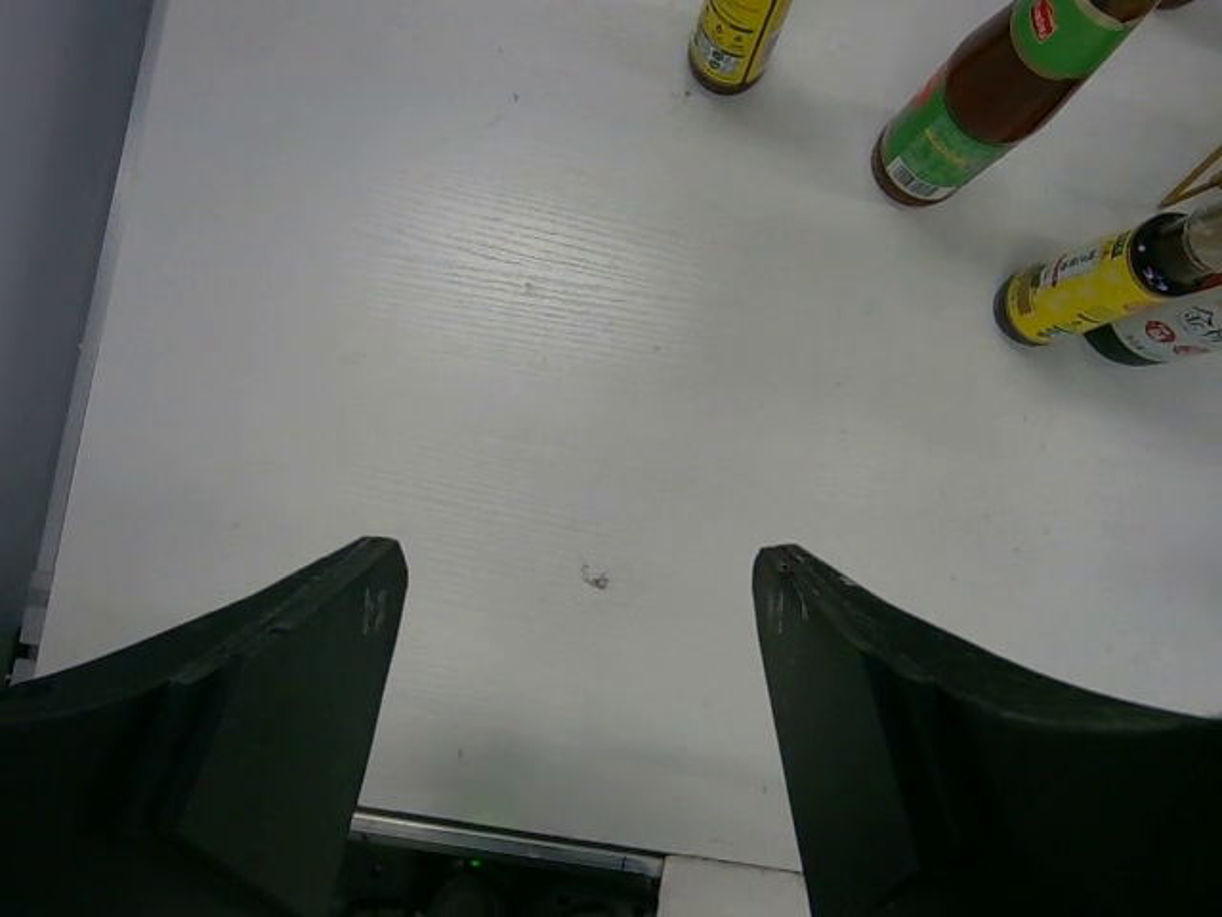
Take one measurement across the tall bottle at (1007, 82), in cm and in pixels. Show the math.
Actual size ≈ 4.9 cm
Edge pixels: (965, 40), (1046, 121)
Size in the image = √((1046 - 965)² + (121 - 40)²) = 115 px
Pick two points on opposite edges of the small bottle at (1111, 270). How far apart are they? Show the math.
Actual size ≈ 3.5 cm
Edge pixels: (1100, 240), (1127, 314)
Size in the image = √((1127 - 1100)² + (314 - 240)²) = 79 px
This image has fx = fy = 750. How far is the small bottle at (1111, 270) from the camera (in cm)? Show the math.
Distance = focal length · actual size / size in the image = 750 · 3.5 / 79 = 33.2 cm
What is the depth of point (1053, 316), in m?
0.37
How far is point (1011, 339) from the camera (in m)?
0.41
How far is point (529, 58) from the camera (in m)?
0.41
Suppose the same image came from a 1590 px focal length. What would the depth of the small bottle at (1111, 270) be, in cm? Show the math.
Distance = focal length · actual size / size in the image = 1590 · 3.5 / 79 = 70.4 cm
